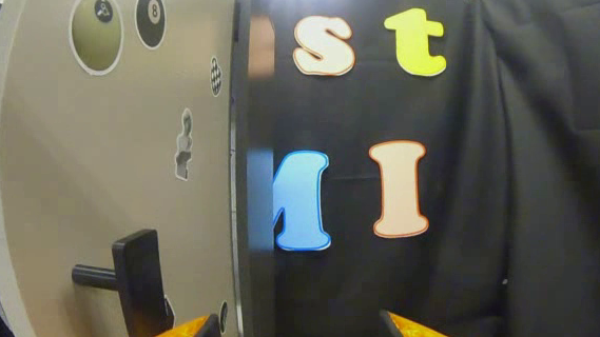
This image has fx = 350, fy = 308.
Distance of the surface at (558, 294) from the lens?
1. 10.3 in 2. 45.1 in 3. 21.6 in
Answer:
3.
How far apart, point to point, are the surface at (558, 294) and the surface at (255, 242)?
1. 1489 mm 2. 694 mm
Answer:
2.
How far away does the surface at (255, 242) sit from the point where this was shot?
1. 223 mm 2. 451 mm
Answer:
2.
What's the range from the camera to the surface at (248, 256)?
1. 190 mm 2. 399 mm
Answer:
2.
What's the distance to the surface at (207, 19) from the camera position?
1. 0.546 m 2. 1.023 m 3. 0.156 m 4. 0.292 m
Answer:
4.
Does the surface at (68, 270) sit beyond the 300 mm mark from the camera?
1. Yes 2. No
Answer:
2.
